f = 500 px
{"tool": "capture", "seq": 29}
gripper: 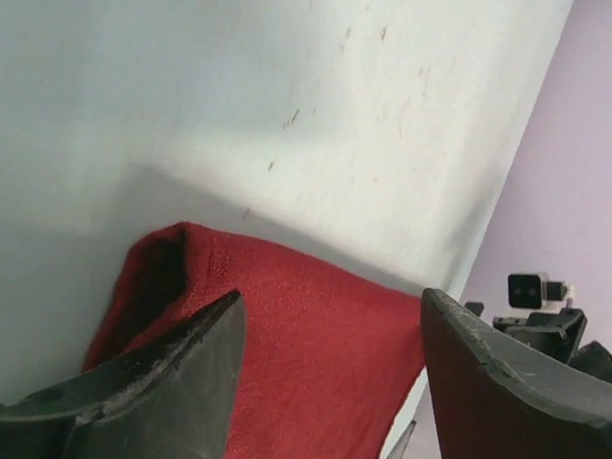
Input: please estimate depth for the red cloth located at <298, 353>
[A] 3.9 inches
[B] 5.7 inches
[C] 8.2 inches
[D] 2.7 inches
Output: [C]
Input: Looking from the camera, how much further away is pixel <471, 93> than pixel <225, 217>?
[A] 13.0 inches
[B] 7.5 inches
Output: [B]
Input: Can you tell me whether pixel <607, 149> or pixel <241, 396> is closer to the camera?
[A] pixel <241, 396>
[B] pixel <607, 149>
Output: [A]
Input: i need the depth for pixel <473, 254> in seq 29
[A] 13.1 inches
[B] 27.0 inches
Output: [B]
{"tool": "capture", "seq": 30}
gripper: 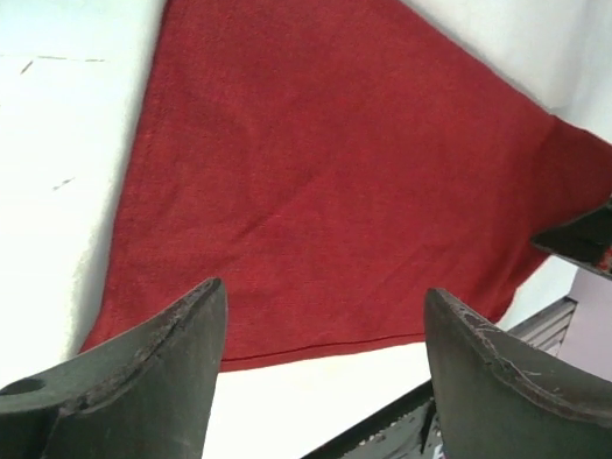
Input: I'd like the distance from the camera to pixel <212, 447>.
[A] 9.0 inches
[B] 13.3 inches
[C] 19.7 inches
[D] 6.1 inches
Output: [B]
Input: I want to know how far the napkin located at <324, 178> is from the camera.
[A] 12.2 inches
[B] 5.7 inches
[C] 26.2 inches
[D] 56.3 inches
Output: [A]
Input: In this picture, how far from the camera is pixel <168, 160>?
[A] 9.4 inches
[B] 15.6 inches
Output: [A]
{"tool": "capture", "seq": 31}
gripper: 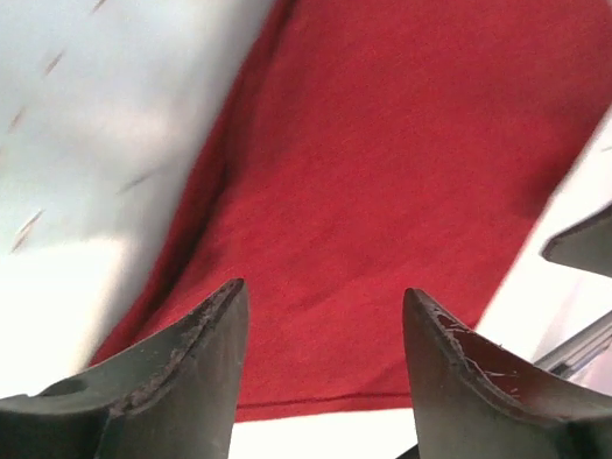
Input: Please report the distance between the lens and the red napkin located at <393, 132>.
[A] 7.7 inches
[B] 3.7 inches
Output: [A]
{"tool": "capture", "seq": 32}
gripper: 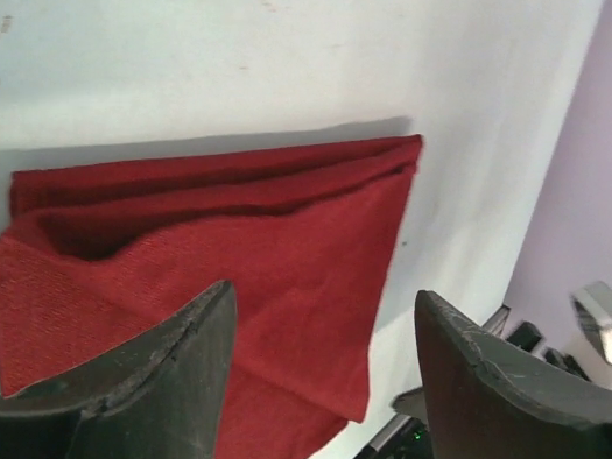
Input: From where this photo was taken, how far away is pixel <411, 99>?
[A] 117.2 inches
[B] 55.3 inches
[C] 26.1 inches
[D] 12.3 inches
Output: [D]
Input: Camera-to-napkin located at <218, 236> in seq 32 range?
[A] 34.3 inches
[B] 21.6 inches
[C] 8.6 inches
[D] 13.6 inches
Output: [C]
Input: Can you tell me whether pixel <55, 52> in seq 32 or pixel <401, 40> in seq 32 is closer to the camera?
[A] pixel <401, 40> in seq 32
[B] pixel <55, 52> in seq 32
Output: [B]
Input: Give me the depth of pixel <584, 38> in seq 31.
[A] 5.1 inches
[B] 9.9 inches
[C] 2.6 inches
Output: [B]
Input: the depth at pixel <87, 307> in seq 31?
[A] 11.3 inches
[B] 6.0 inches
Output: [B]
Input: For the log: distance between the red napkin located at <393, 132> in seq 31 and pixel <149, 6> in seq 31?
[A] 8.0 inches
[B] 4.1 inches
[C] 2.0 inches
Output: [B]
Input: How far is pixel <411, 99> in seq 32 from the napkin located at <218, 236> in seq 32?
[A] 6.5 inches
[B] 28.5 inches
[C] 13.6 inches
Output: [A]
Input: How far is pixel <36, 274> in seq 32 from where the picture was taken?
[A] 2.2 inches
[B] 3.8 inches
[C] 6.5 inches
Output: [C]
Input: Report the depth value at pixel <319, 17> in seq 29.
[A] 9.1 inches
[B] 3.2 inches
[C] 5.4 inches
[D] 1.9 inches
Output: [C]
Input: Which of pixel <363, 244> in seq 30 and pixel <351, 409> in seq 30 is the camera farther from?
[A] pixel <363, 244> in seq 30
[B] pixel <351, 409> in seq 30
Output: [B]
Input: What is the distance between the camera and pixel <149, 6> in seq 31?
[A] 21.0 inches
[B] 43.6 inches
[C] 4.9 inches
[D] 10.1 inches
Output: [C]
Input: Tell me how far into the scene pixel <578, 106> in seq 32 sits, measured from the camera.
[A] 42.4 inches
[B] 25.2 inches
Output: [B]
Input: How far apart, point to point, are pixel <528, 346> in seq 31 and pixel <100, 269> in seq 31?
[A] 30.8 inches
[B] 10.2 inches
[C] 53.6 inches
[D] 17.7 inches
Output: [D]
